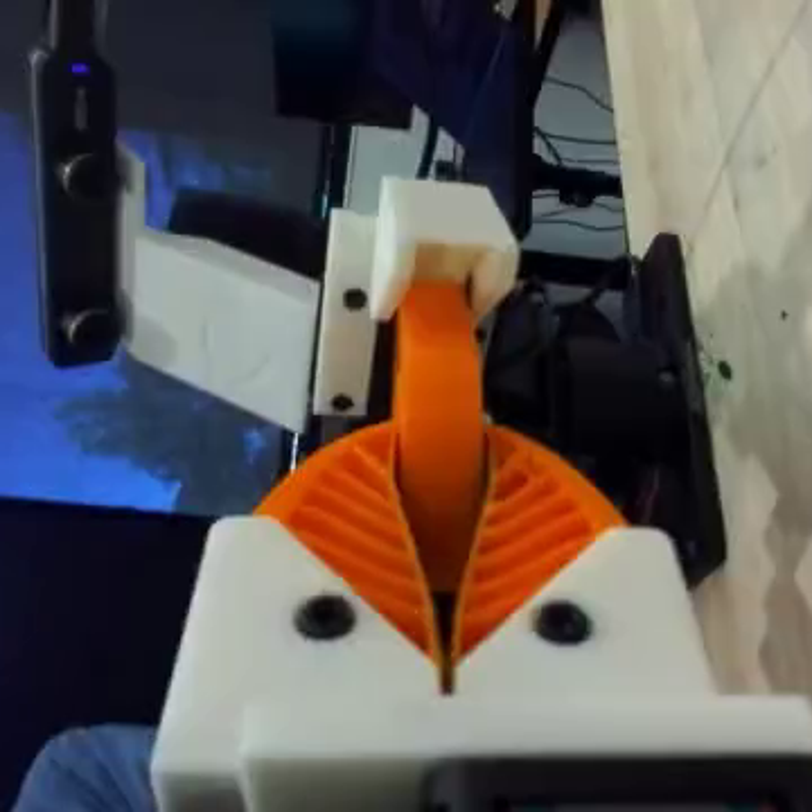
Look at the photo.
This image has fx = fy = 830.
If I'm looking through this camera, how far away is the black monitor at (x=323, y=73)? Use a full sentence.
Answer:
From the viewpoint of this photo, the black monitor at (x=323, y=73) is 196.5 centimeters away.
